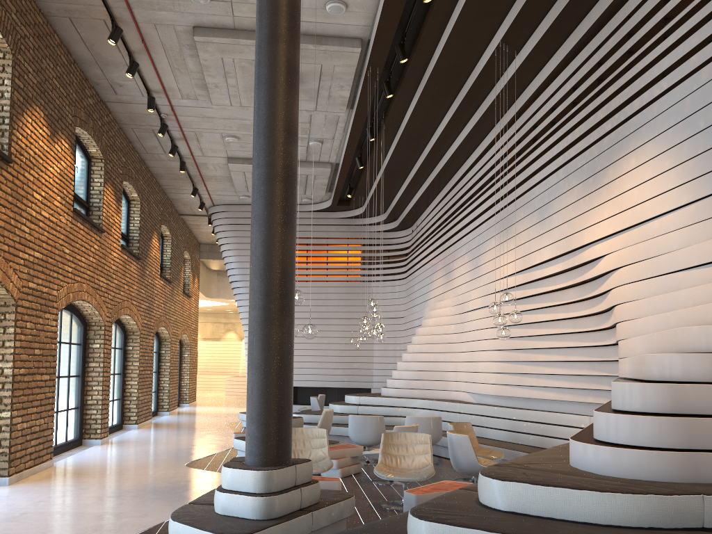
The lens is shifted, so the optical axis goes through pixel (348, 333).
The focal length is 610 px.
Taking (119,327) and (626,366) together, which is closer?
(626,366)

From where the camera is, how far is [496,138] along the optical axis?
993 cm

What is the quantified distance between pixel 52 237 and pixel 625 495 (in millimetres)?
8190

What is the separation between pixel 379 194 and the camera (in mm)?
15159

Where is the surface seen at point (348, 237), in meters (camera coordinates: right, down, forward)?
(-0.01, -2.77, 17.72)

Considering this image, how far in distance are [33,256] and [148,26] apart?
11.6 ft

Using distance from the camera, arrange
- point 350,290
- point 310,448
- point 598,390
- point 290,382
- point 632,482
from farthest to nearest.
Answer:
point 350,290
point 598,390
point 310,448
point 290,382
point 632,482

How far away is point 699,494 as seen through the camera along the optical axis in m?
2.99

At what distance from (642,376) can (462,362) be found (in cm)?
706

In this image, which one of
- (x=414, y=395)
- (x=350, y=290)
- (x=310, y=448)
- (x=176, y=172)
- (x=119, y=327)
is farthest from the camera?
(x=350, y=290)

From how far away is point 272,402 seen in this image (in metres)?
4.82

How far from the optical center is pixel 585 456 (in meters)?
3.60

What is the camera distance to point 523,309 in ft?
28.8

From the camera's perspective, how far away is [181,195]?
55.5 feet

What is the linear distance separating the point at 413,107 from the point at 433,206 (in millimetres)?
4355

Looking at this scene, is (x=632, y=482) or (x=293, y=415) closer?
(x=632, y=482)

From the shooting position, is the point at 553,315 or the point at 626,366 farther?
the point at 553,315

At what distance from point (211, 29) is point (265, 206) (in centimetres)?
492

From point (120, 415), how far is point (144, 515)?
8.35 metres

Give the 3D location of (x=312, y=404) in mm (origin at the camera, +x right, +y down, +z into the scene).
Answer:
(-876, 1712, 14781)

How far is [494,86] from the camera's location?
29.1ft

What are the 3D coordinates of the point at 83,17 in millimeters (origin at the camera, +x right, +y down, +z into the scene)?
(-3576, -4255, 8247)

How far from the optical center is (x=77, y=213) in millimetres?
9607
